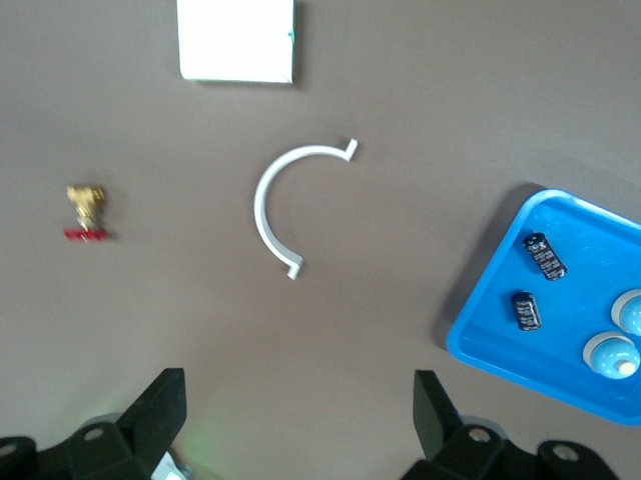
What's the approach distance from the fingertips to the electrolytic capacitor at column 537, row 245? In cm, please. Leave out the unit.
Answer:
33.0
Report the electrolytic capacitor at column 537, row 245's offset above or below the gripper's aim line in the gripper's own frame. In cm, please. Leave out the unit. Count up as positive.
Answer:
3.2
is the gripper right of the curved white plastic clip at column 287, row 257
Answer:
Yes.
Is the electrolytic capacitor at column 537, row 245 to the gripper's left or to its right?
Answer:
right
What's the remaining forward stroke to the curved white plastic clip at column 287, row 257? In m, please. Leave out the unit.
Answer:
0.359
